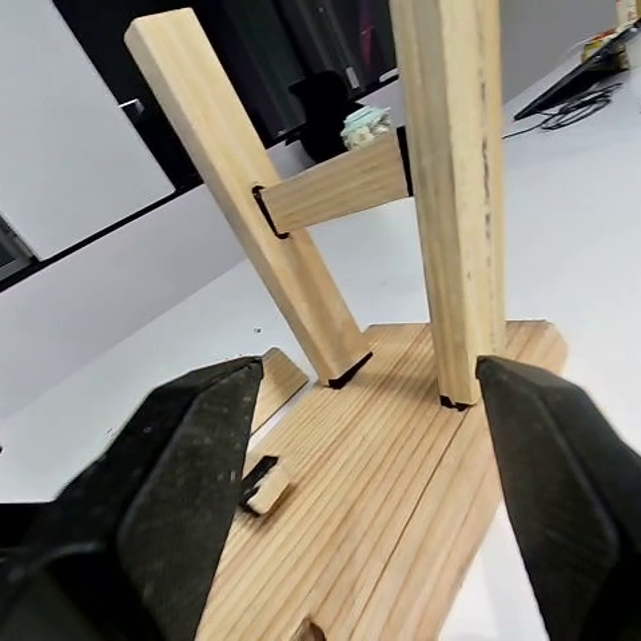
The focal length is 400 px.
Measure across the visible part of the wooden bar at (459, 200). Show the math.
True span: about 3.2 cm
Endpoints: (417, 202), (502, 199)
Apparent span = sqrt((502 - 417)^2 + (202 - 199)^2) = 85 px
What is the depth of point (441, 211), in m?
0.141
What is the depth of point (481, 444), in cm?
16.5
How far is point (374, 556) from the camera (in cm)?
14.4
